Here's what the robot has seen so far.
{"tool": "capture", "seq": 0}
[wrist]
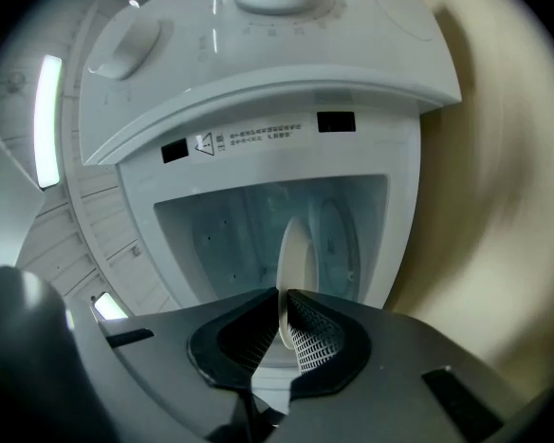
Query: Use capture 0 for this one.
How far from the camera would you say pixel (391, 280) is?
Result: Maybe 11.9 cm.
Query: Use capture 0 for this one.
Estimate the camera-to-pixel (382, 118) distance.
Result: 6.8 cm, roughly.
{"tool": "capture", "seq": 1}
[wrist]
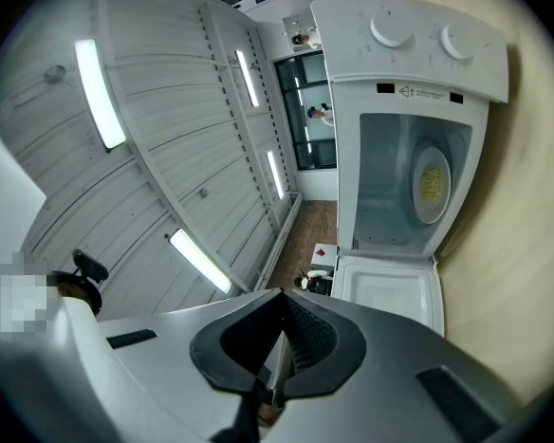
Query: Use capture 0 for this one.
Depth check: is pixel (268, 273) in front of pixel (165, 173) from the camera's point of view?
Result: no
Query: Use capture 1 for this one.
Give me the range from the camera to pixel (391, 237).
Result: I'd estimate 32.3 cm.
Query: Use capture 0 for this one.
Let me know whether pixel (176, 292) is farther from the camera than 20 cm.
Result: no
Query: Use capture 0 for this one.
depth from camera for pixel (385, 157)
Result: I'd say 7.9 cm.
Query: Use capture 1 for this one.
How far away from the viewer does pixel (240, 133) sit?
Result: The depth is 248.7 cm.
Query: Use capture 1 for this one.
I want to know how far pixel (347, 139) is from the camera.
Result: 16.8 cm.
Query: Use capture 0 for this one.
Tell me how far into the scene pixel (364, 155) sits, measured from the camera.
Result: It's about 8.0 cm away.
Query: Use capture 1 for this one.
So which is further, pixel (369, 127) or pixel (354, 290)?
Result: Pixel (369, 127) is the farther one.
